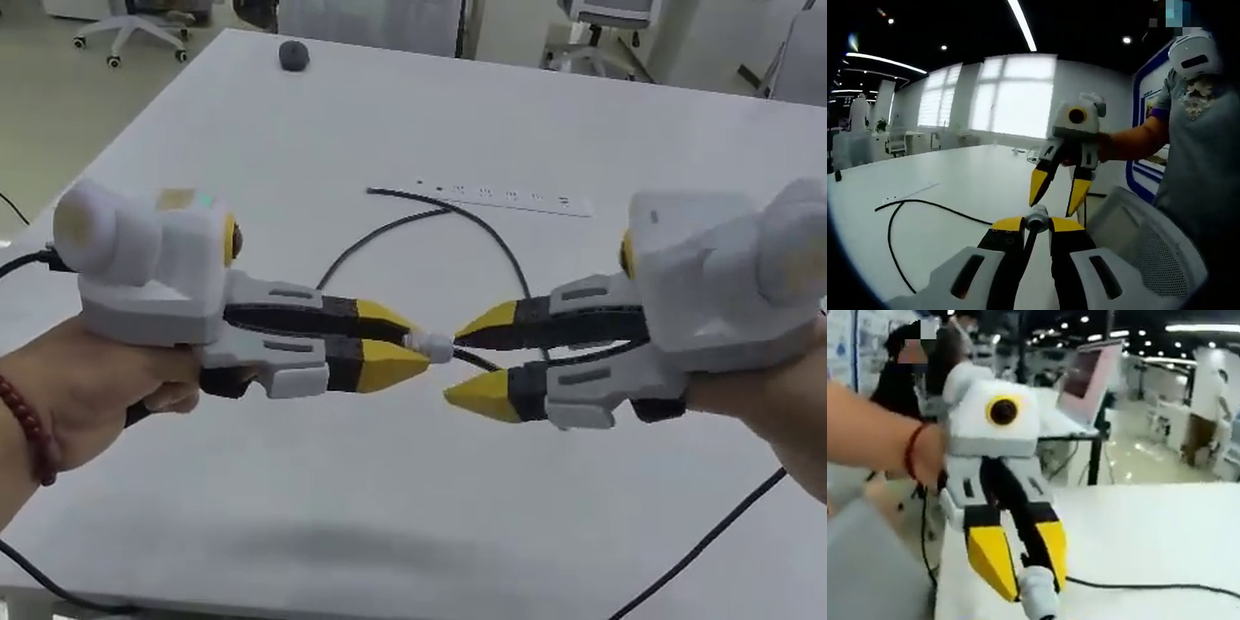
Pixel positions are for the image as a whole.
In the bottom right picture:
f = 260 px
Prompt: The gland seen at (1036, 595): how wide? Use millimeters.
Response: about 20 millimeters

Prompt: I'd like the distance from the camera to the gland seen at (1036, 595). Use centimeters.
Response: about 13 centimeters

